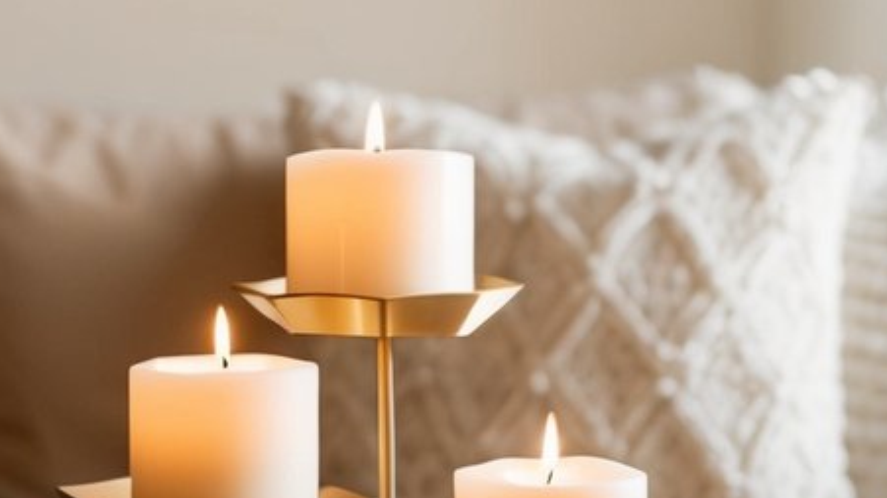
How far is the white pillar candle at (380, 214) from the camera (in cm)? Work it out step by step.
Endpoints: (377, 104), (377, 301)
Real size ≈ 8.5 cm
Size in pixels = 301 - 104 = 197 px
Focal length ≈ 2470 px
Depth = focal length * real size / size in pixels = 2470 * 8.5 / 197 = 106.6 cm
